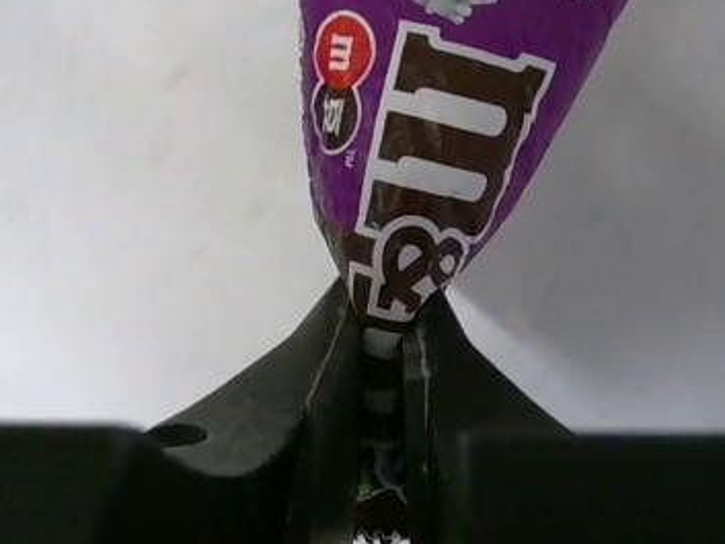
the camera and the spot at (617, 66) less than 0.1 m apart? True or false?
False
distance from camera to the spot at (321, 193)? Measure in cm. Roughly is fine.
12 cm
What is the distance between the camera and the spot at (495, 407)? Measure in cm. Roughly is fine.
9 cm
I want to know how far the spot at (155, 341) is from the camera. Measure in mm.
231 mm
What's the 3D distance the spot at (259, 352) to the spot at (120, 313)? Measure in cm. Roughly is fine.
4 cm
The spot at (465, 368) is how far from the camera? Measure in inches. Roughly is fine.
4 in
